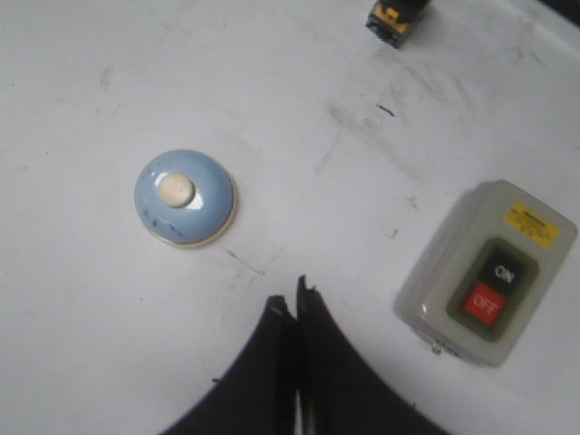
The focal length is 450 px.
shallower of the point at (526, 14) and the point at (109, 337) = the point at (109, 337)
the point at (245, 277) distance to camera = 0.290 metres
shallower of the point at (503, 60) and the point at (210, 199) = the point at (210, 199)
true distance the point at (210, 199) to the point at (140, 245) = 0.064 metres
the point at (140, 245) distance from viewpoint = 0.289 metres
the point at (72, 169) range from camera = 0.294 metres
